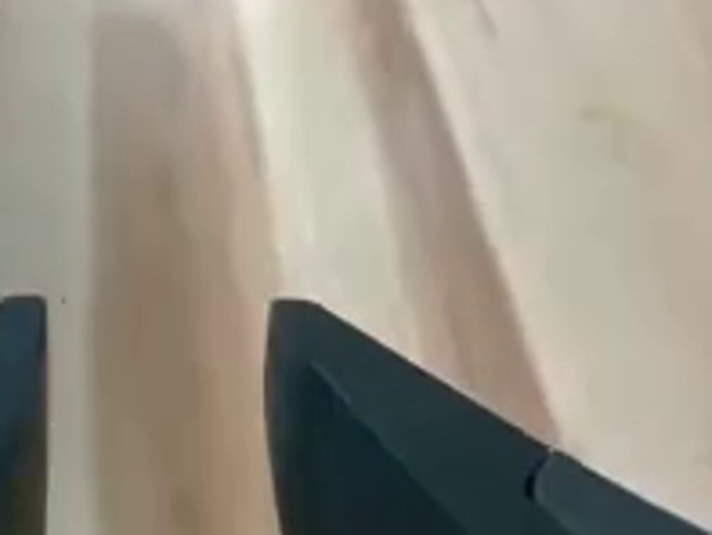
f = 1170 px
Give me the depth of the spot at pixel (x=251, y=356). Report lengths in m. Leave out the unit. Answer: 0.249
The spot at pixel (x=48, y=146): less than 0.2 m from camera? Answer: no
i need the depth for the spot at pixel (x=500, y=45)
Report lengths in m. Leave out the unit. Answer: 0.304
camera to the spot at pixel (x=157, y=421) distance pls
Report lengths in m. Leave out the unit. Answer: 0.241
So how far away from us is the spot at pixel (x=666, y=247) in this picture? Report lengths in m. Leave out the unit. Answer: 0.254
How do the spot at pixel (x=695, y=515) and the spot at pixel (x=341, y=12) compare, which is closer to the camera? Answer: spot at pixel (x=695, y=515)
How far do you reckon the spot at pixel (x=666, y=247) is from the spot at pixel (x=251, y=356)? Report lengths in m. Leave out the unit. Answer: 0.085
